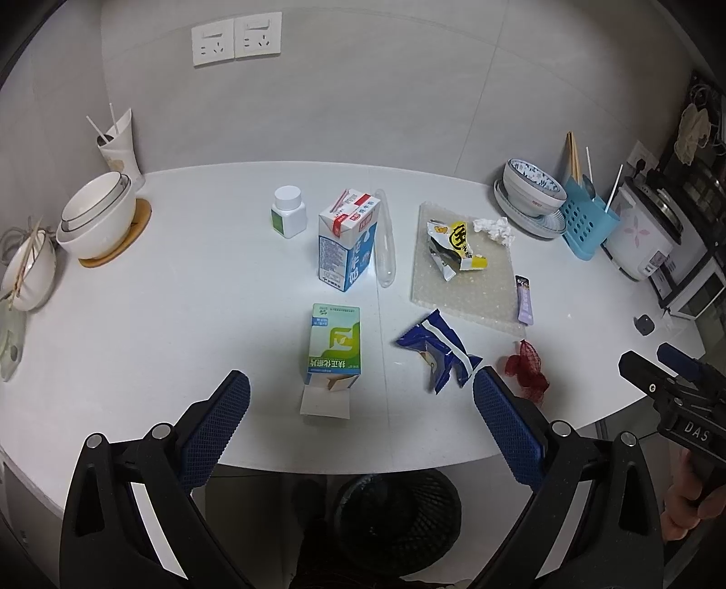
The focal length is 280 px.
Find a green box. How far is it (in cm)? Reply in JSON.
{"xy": [334, 356], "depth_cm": 25.1}
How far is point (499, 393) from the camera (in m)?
0.085
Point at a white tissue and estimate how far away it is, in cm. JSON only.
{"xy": [497, 229], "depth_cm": 42.4}
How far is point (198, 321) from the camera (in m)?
0.300
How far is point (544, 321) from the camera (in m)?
0.366
